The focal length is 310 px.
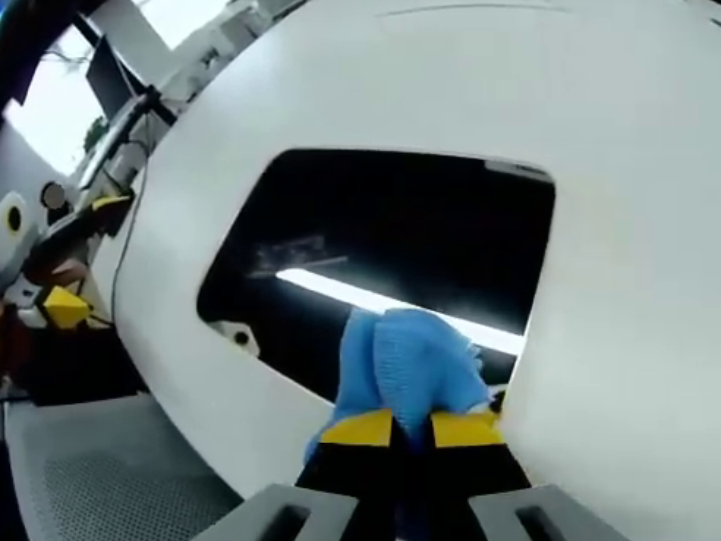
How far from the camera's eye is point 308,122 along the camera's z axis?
0.277m

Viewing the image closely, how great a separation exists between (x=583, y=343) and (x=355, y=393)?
104mm

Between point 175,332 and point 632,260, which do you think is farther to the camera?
point 175,332

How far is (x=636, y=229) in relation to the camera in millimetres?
116

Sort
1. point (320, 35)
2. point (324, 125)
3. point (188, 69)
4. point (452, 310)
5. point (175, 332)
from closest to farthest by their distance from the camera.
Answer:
point (452, 310) < point (175, 332) < point (324, 125) < point (320, 35) < point (188, 69)

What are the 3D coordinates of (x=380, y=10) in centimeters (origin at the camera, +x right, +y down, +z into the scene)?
(1.7, -44.4, 39.1)

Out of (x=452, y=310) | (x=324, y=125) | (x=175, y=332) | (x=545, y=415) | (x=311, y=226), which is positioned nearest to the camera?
(x=545, y=415)

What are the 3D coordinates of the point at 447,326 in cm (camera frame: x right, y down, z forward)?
(3.3, 2.1, 11.3)

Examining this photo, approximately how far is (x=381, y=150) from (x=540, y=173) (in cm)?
10.9

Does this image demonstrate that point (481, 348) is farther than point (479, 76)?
No

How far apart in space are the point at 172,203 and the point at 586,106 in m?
0.458

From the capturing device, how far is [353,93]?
271 millimetres

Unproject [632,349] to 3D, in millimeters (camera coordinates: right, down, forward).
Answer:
(123, 37, 98)

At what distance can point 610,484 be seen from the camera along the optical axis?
7.7cm

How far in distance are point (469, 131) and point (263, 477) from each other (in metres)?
0.261

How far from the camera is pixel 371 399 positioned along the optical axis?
0.363 ft

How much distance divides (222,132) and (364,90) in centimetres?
22.6

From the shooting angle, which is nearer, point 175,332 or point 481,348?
point 481,348

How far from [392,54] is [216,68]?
509.4 centimetres

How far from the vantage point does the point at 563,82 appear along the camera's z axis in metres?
0.176

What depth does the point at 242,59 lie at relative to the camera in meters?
0.587

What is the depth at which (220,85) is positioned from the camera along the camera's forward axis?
1.762 feet

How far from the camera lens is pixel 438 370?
103mm
